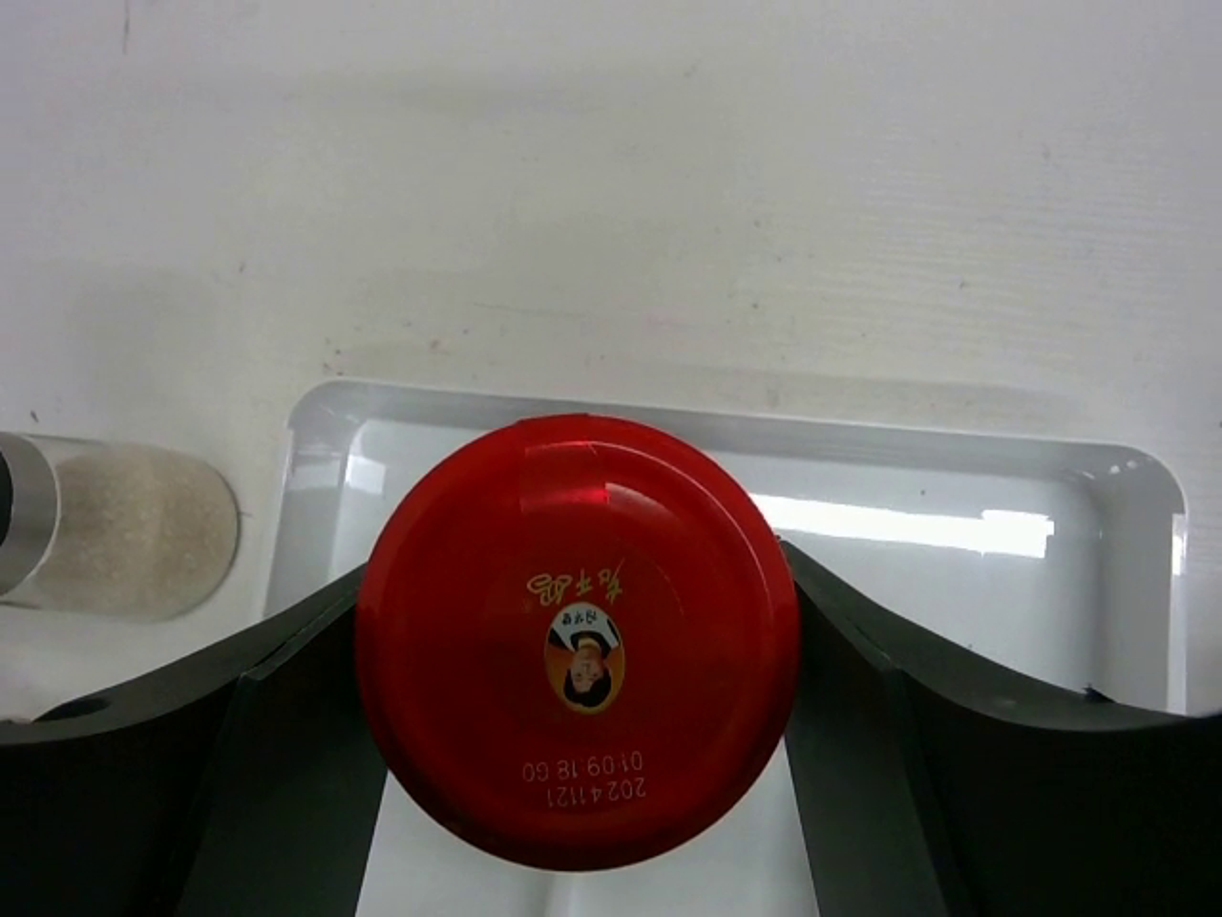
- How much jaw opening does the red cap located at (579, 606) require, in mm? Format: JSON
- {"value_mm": 64}
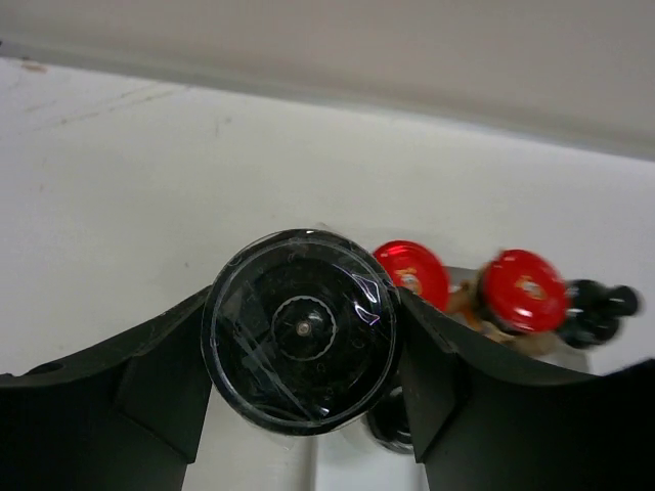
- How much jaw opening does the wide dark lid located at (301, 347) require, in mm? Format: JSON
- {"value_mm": 58}
